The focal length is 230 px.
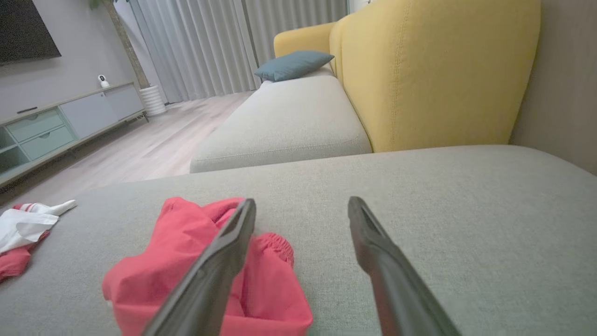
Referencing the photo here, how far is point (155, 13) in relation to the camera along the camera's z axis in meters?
3.184

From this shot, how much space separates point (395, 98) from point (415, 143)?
117mm

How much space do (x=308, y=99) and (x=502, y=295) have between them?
0.917 metres

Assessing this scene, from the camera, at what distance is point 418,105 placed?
0.504m

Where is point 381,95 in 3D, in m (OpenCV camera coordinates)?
(0.203, -0.224, 0.562)

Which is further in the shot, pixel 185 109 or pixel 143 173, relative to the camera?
pixel 185 109

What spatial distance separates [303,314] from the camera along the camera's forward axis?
0.176 m

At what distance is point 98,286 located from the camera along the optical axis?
0.903 feet

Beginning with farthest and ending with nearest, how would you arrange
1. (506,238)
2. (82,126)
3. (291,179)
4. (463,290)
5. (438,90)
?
(82,126), (438,90), (291,179), (506,238), (463,290)

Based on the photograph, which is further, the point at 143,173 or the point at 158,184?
the point at 143,173

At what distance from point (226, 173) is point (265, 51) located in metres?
3.567

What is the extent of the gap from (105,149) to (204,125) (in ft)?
3.202

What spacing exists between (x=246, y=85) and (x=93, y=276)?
3.840 m

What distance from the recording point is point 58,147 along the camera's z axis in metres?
1.850

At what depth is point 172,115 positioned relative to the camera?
2994mm

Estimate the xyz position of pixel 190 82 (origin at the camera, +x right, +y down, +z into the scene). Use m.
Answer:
(-1.750, -1.686, 3.681)

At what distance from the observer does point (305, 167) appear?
0.449 m

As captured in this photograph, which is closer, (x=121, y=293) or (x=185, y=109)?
(x=121, y=293)

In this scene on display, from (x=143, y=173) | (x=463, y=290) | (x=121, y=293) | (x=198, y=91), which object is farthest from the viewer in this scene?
(x=198, y=91)

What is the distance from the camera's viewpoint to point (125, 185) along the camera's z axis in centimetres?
55.5

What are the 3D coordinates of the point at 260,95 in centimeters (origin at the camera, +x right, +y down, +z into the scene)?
(-20.8, -49.3, 123.4)

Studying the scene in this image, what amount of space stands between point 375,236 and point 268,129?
2.239 ft

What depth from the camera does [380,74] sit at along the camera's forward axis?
0.546m
